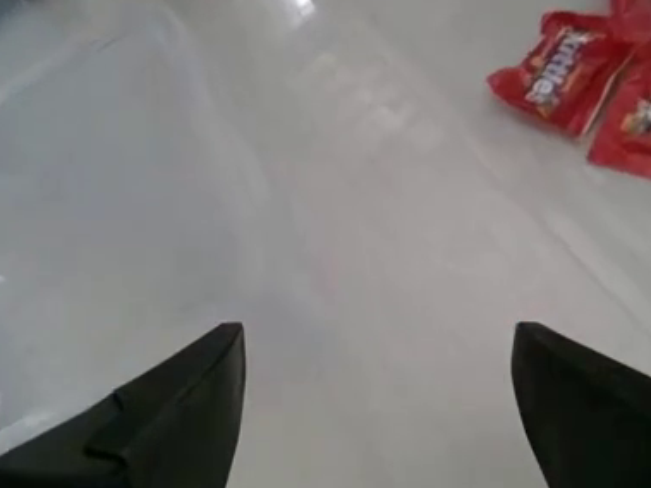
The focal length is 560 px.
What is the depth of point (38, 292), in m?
0.450
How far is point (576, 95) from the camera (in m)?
0.334
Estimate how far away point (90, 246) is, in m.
0.446
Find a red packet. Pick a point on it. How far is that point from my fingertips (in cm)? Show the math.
Where the fingertips would meet: pixel (389, 348), depth ≈ 10.9 cm
Red packet: pixel (557, 85), depth ≈ 33.4 cm
Ahead = object depth − fingertip depth = 33.4 − 10.9 = 22.5 cm
Right of the fingertips ≈ 12.3 cm
Down from the fingertips ≈ -12.0 cm
Distance = √(ahead² + right² + down²) = √(22.5² + 12.3² + (-12.0)²) = 28.3 cm
